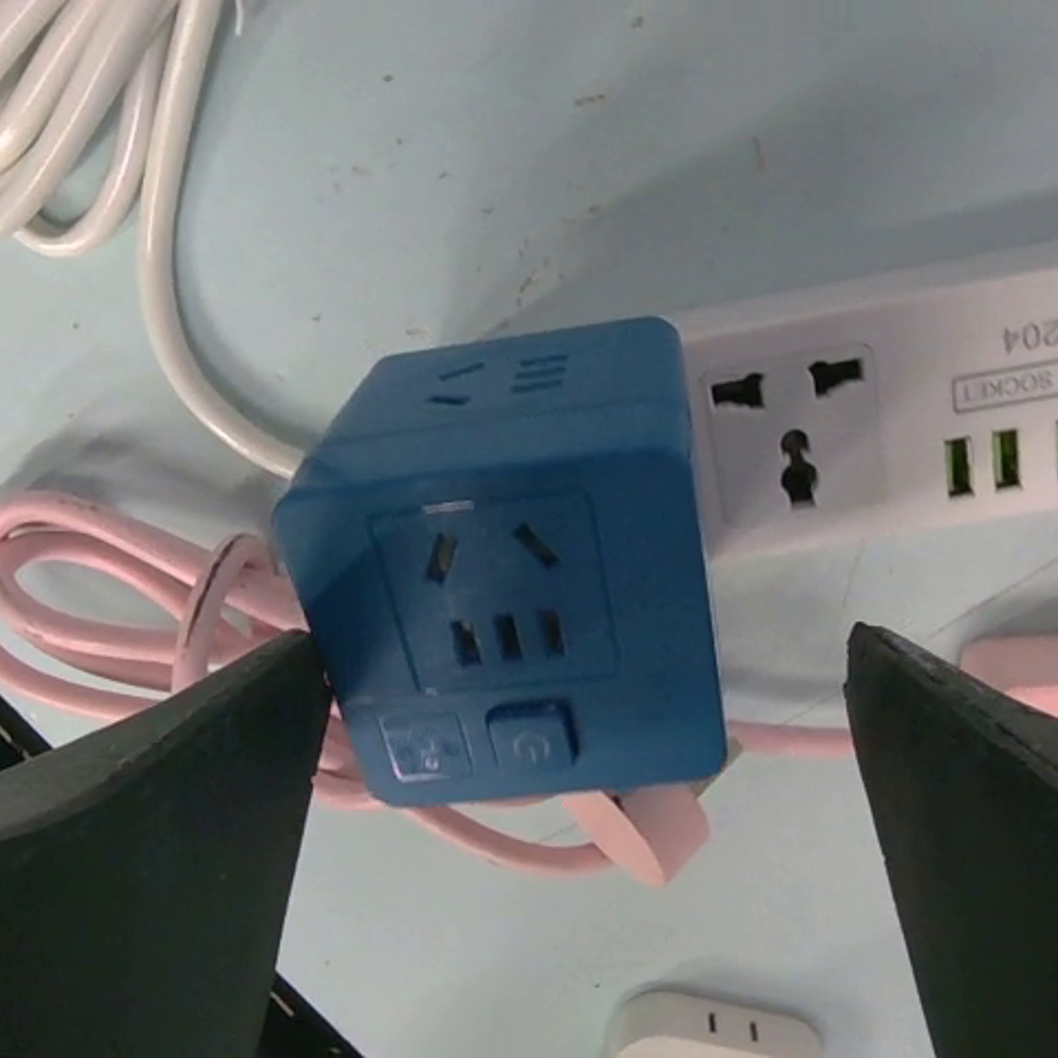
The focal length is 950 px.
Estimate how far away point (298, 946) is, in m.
0.290
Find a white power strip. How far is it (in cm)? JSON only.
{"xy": [966, 391], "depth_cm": 18.5}
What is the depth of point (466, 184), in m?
0.205
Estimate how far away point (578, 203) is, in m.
0.205
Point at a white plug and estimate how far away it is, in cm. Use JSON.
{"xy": [693, 1015], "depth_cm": 28.6}
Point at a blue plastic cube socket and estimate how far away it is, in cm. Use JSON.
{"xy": [486, 516], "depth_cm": 13.3}
